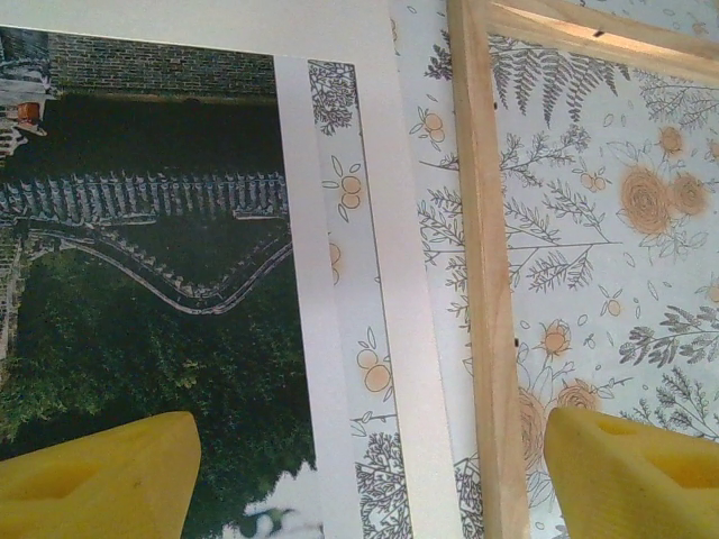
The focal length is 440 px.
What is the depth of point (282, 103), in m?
0.205
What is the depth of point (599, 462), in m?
0.073
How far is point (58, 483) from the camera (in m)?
0.072
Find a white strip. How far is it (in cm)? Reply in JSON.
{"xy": [308, 219], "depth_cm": 19.9}
